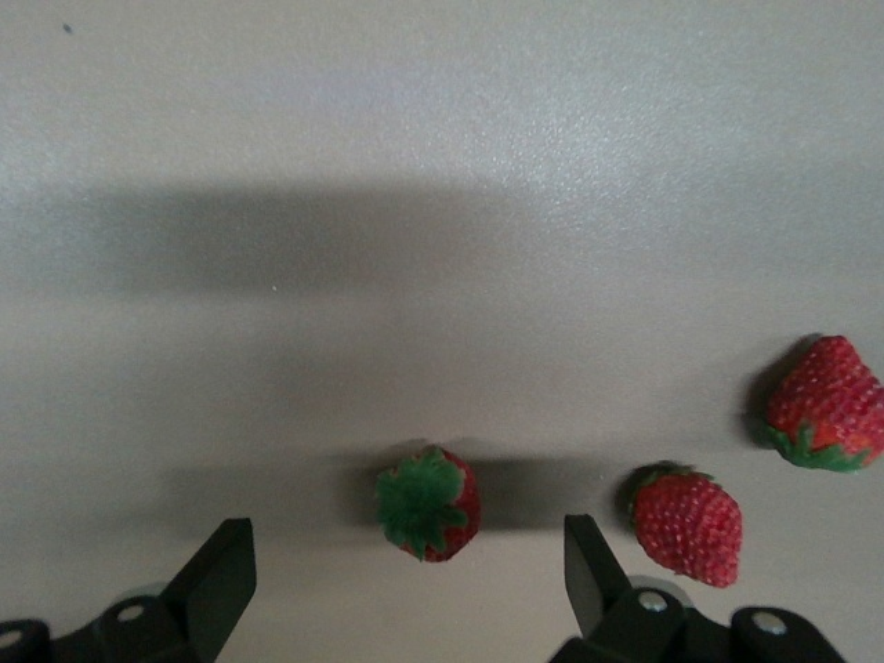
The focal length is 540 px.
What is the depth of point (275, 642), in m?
0.19
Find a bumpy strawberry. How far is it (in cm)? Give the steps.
Position in the image: (685, 518)
Opposite edges: (674, 569), (706, 477)
Size in the image = sqrt((706 - 674)^2 + (569 - 477)^2) = 97 px
Real size ≈ 2.9 cm
Distance = focal length * real size / size in the image = 540 * 2.9 / 97 = 16.1 cm
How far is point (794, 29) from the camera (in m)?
0.14
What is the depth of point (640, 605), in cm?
10.3
